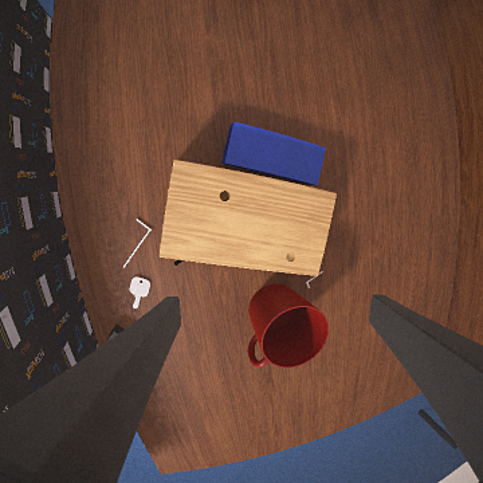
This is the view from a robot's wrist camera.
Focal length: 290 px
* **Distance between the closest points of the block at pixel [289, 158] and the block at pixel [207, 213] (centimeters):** 0.7
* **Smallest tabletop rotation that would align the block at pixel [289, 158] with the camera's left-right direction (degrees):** 12
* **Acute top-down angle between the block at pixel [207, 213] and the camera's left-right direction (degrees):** 11
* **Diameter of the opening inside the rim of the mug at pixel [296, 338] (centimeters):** 8.8
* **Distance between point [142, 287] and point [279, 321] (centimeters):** 21.2
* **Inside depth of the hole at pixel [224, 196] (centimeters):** 1.4
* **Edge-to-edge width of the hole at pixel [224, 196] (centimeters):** 1.1
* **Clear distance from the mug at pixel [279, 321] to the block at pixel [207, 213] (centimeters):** 3.4
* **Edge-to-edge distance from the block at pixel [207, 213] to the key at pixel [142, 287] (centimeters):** 5.7
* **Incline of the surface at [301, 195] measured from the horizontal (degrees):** 0
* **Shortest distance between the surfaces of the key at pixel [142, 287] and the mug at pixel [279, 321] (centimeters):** 14.6
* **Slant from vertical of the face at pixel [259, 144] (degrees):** 90
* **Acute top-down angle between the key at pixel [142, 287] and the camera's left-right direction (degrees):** 70
